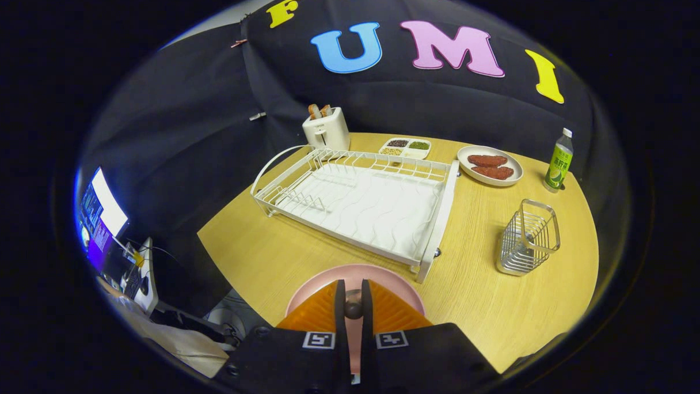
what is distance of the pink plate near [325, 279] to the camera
Measured from the camera, the pink plate near [325, 279] is 25.0 cm away.

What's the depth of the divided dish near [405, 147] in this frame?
The distance between the lens and the divided dish near [405, 147] is 57.7 cm.

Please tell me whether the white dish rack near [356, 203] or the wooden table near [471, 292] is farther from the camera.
Between the white dish rack near [356, 203] and the wooden table near [471, 292], the more distant from the lens is the white dish rack.

